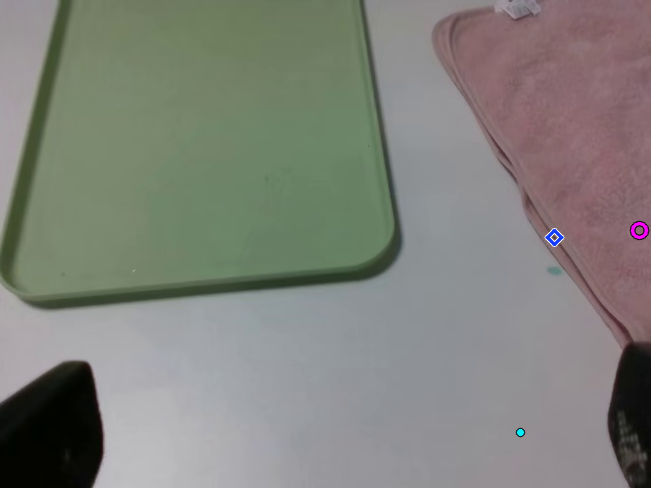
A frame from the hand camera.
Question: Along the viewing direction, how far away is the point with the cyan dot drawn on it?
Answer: 26.0 centimetres.

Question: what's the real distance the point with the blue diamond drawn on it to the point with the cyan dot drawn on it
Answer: 11.6 centimetres.

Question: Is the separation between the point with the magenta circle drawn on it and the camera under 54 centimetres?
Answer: Yes.

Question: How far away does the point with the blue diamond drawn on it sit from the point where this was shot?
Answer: 30.6 centimetres.

